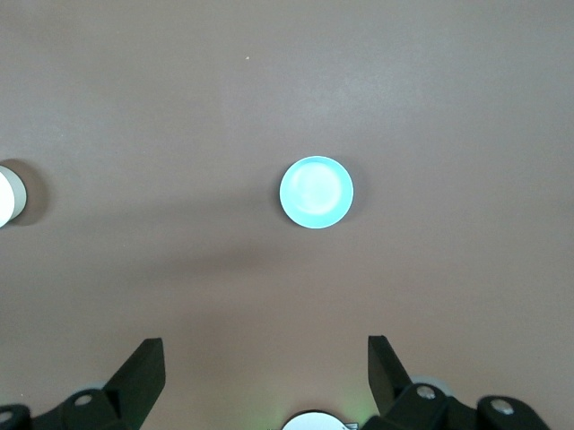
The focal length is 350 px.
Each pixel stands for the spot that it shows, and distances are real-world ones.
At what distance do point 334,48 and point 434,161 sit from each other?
253 mm

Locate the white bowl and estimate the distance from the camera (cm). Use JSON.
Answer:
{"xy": [6, 195], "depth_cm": 56.2}

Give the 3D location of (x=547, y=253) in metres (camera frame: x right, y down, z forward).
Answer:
(0.471, 0.069, 0.627)

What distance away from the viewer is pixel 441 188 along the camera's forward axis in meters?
0.60

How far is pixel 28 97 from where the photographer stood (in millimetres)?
579

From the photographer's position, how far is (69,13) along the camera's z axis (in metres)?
0.55

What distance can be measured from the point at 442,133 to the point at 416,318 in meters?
0.34

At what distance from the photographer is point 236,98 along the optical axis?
1.890ft

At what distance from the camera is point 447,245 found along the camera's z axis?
62.7 cm

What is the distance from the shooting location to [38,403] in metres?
0.71

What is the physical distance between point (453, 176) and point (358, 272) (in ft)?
0.78

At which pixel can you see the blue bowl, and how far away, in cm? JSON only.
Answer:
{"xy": [317, 193], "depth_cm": 60.2}

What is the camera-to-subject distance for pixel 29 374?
2.273ft

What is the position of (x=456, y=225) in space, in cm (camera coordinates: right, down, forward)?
(29.8, 1.6, 61.8)

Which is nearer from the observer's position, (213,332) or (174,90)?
(174,90)

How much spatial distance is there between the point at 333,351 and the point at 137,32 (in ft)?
2.17

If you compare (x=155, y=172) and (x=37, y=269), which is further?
(x=37, y=269)

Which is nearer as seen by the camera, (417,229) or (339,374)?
(417,229)

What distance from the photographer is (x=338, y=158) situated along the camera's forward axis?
59.7 centimetres
